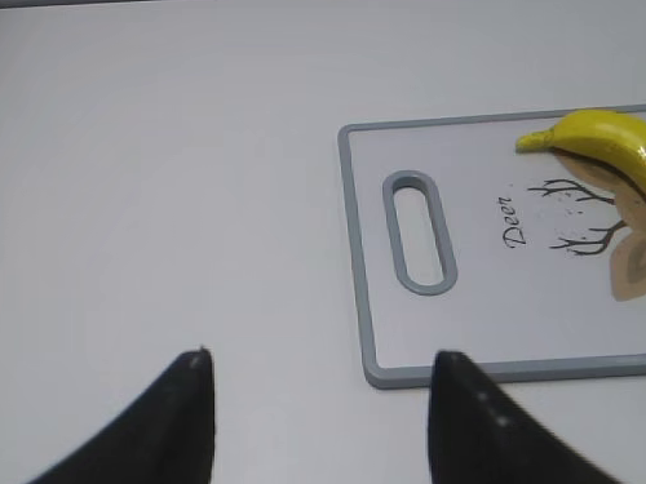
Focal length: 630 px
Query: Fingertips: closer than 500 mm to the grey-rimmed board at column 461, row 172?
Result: yep
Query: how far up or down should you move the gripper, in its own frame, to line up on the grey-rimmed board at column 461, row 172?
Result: down by 53 mm
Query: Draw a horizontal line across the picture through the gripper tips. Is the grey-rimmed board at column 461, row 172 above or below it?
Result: above
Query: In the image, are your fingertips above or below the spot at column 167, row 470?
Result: above
